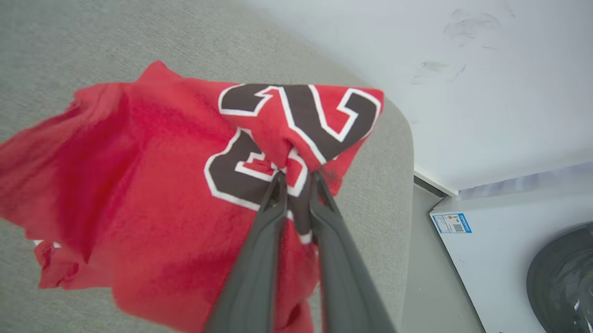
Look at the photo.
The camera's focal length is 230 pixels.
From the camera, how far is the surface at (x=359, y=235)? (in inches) 10.7 inches
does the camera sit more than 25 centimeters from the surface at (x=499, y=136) yes
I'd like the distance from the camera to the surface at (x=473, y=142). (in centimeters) 60.4 centimeters
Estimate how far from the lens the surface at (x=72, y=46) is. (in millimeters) 198 millimeters
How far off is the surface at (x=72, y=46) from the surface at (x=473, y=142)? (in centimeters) 80.5 centimeters
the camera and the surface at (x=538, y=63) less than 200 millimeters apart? no
